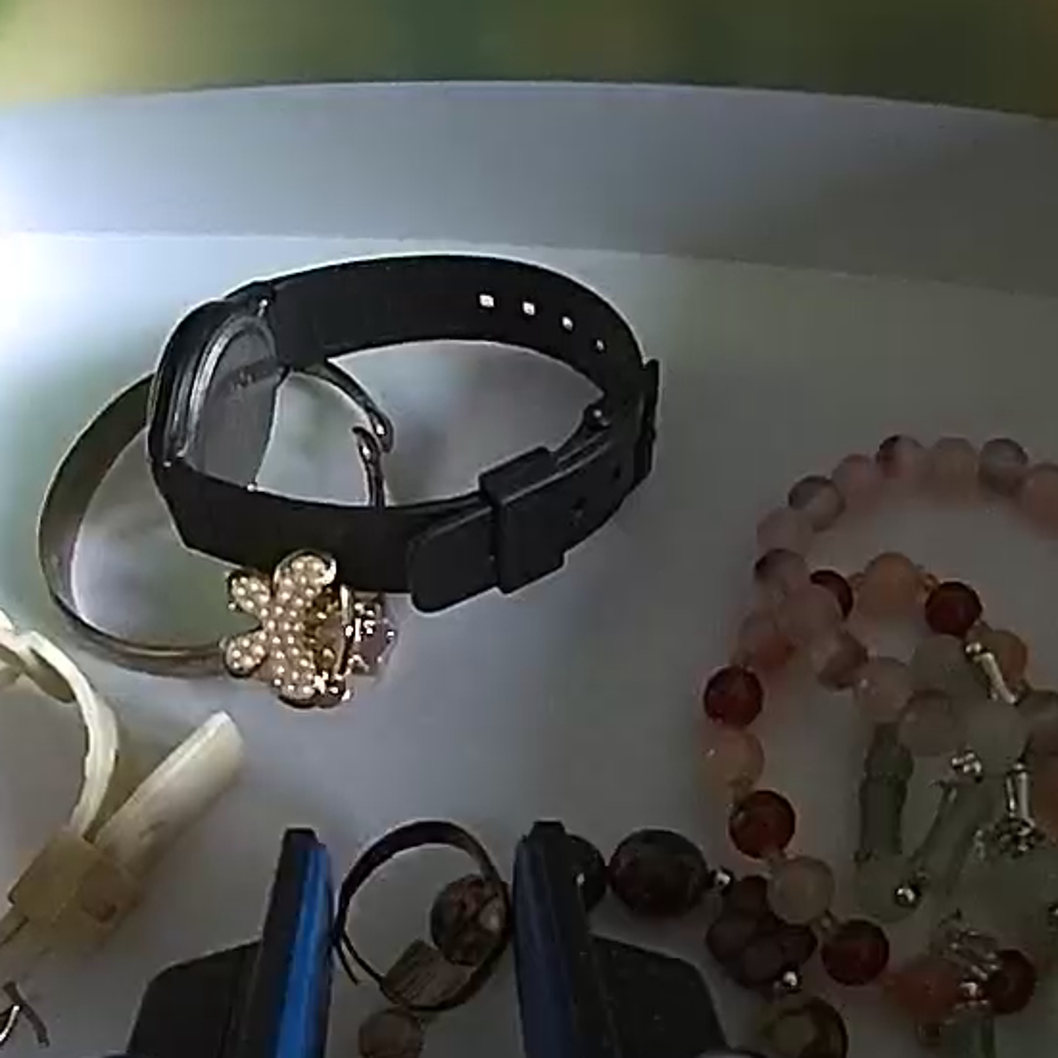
i want the black watch at (507,532) where the gold brooch at (315,636) is. how far left/right, up/down and forward/back in camera terms? [cm] 2.5 cm to the left, then 1.4 cm down, then 0.3 cm forward.
Hey, quick question: would the black watch be narrow enough for the gripper if the fingers open to 10 cm? Yes.
